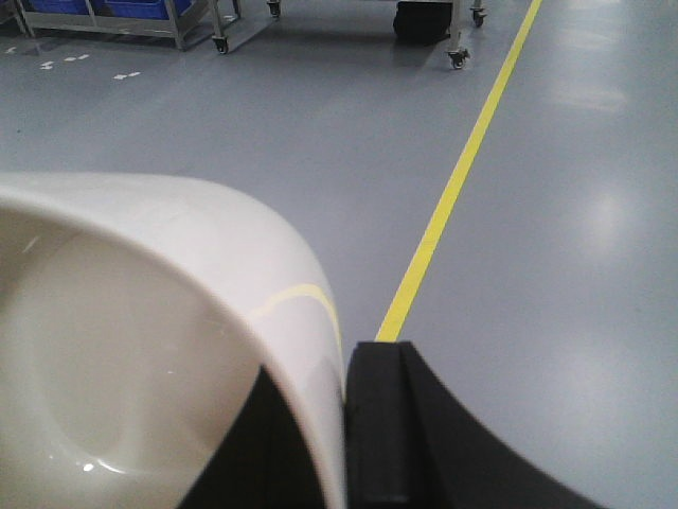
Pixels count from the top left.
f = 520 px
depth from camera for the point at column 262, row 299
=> about 0.10 m
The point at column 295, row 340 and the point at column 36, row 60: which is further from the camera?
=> the point at column 36, row 60
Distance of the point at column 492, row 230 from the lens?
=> about 1.68 m
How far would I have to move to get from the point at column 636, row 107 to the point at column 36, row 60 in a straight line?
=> about 3.30 m
